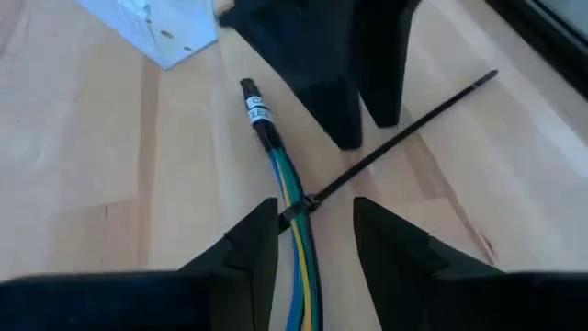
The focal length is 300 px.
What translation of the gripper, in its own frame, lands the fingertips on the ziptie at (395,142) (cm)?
5.5cm to the right, 0.3cm up and 8.7cm forward
